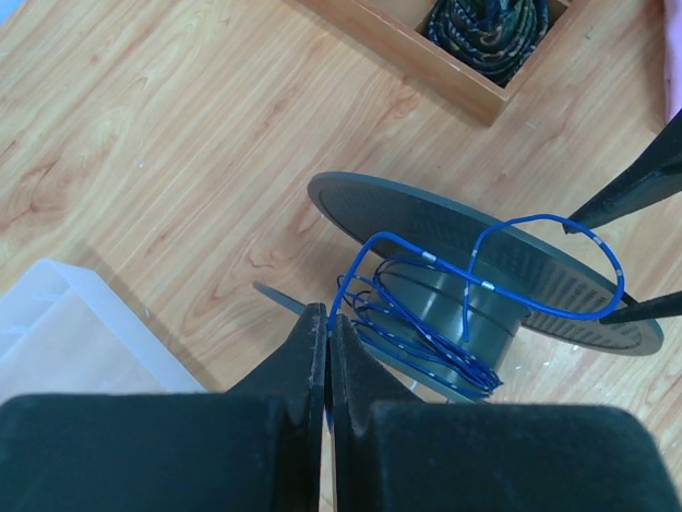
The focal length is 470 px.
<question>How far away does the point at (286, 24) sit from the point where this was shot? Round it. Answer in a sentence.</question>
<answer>Looking through the camera, the point at (286, 24) is about 41cm away.</answer>
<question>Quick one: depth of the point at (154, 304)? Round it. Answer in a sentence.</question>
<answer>The camera is separated from the point at (154, 304) by 38cm.</answer>
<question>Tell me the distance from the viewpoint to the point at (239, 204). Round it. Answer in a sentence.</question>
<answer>From the viewpoint of this photo, the point at (239, 204) is 39cm away.</answer>
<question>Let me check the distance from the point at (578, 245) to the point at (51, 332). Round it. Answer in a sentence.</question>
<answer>Taking depth into account, the point at (578, 245) and the point at (51, 332) are 43cm apart.</answer>
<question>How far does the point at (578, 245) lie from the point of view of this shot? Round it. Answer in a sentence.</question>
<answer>The camera is separated from the point at (578, 245) by 37cm.</answer>
